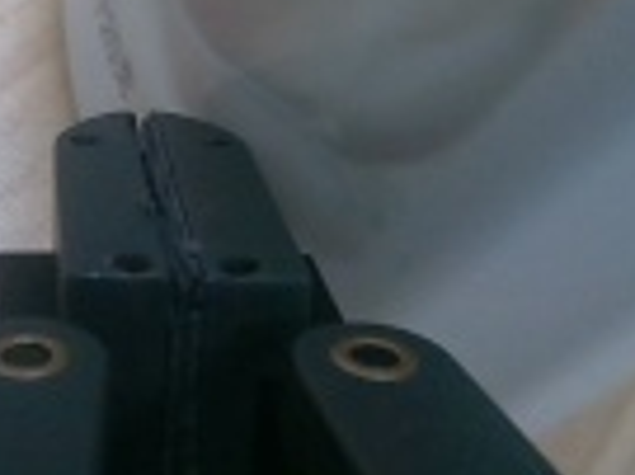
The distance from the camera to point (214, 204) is 10 centimetres.
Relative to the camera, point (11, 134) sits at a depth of 13 centimetres.
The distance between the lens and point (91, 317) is 8 centimetres.
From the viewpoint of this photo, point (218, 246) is 9 centimetres away.
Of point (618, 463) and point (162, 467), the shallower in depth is point (162, 467).
